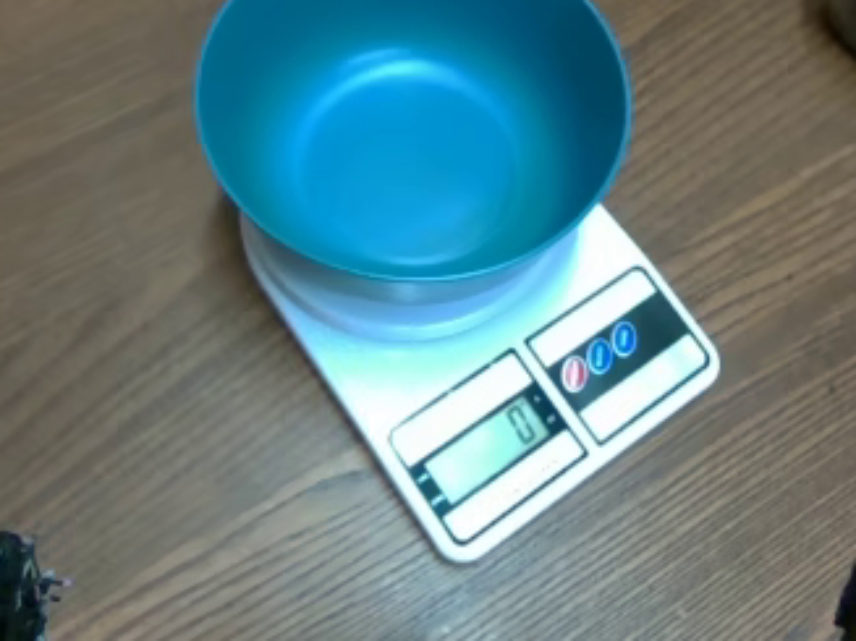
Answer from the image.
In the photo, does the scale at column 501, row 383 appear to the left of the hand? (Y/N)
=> N
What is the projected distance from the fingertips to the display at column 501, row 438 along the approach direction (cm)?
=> around 22.0 centimeters
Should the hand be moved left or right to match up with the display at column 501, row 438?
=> right
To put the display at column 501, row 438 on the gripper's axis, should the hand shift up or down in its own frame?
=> down
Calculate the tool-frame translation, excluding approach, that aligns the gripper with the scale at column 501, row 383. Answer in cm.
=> right by 1.9 centimeters; down by 12.7 centimeters
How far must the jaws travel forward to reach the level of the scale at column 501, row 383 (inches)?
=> around 9.3 inches
